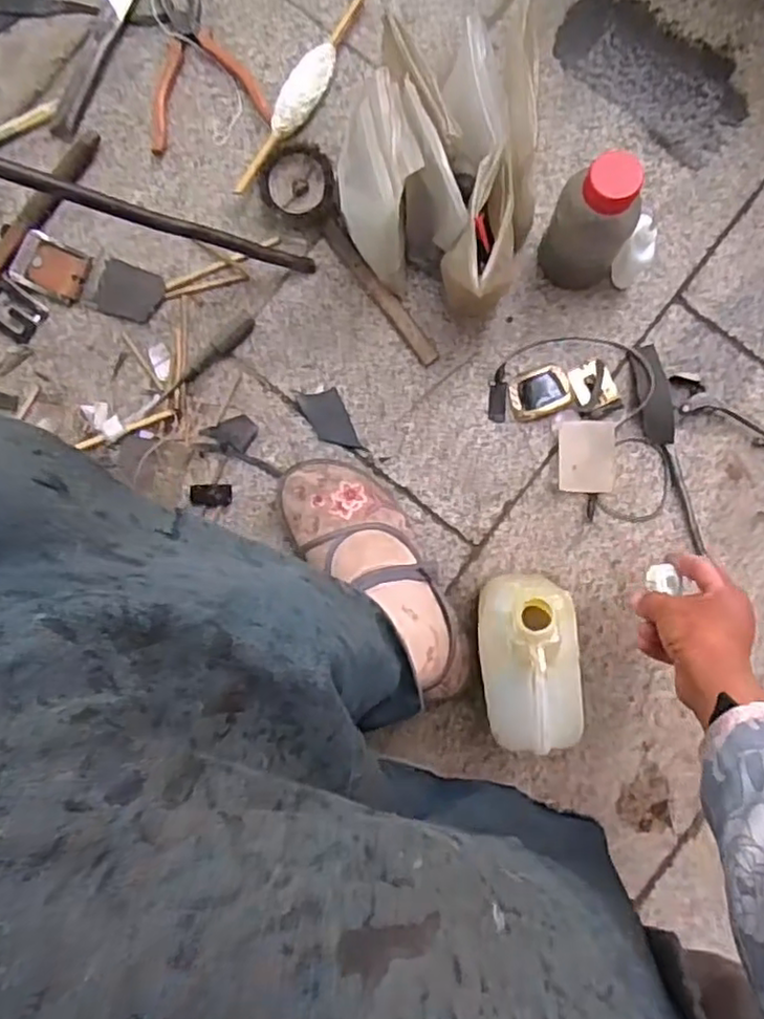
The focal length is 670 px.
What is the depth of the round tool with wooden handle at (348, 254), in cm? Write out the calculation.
Endpoints: (258, 173), (438, 358)
True span ≈ 24.1 cm
Span in the image = sqrt((438 - 258)^2 + (358 - 173)^2) = 258 px
Distance = focal length * true span / span in the image = 670 * 24.1 / 258 = 62.6 cm
